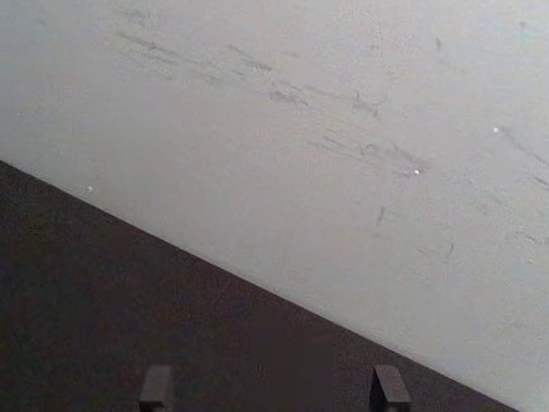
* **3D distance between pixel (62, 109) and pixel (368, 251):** 0.305m.
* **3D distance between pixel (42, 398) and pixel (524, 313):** 0.367m.
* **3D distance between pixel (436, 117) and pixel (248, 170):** 0.156m.
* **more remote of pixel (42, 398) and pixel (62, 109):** Pixel (62, 109).
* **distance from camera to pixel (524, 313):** 0.412m.
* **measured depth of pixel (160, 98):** 0.424m.
